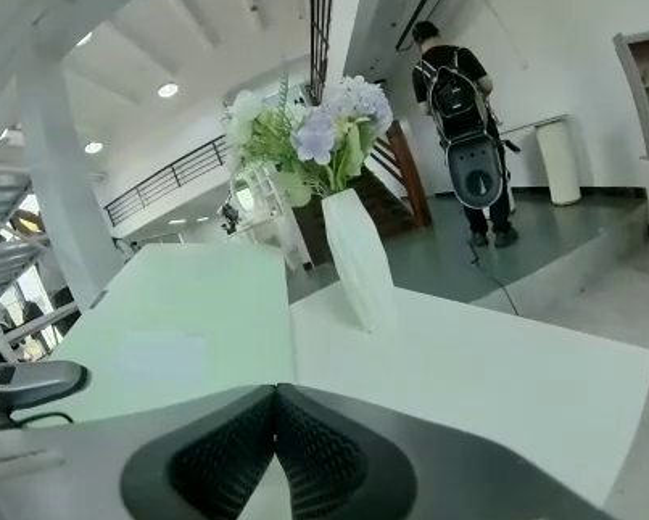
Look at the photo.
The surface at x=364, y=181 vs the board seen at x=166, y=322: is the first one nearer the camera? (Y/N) N
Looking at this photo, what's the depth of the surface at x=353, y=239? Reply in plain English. Close to 0.33 m.
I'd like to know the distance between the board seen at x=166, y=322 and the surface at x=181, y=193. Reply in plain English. Just about 6.99 m.
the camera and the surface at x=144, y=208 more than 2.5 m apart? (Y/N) Y
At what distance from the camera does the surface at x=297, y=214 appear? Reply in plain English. Looks like 2.76 m.
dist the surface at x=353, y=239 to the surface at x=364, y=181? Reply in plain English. It comes to 3.55 m.
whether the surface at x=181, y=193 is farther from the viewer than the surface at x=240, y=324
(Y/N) Y
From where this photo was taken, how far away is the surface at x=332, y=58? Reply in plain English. Its depth is about 3.02 m.
